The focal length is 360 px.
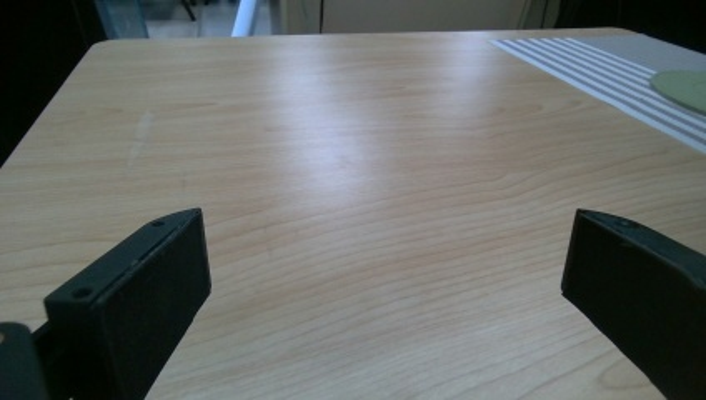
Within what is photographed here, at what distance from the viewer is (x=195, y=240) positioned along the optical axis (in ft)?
0.278

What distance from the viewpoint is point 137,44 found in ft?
1.341

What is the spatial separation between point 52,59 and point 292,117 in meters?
1.123

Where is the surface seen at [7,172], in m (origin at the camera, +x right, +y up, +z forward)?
(-0.210, 0.017, 0.218)

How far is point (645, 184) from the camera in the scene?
25.0 centimetres

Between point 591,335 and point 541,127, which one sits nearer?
point 591,335

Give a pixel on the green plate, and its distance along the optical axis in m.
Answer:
(683, 89), 0.390 m

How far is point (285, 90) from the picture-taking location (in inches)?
13.08

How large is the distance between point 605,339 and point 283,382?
0.137m

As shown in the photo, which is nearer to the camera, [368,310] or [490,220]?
[368,310]

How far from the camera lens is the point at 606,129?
1.026 ft

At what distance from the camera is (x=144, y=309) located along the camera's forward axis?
6.6cm

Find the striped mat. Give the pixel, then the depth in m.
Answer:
[600,70], 0.436 m

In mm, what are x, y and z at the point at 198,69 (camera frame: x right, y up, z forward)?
(-154, 131, 359)

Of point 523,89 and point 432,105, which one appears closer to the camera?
point 432,105

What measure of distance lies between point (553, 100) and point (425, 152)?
18.0cm

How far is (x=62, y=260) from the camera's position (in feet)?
0.557

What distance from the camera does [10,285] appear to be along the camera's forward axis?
0.519 ft

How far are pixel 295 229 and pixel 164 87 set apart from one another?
0.221 m
